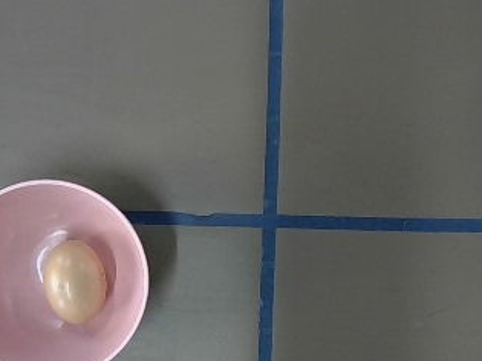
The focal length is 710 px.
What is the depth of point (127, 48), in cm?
51.2
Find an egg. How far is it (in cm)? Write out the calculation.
Position in the image: (75, 279)
Edges: (75, 239), (75, 325)
Span in the image = 325 − 239 = 86 px
Physical span ≈ 6.1 cm
Depth = focal length × physical span ÷ span in the image = 710 × 6.1 ÷ 86 = 50.4 cm
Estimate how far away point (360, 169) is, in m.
0.51
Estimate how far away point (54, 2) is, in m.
0.51
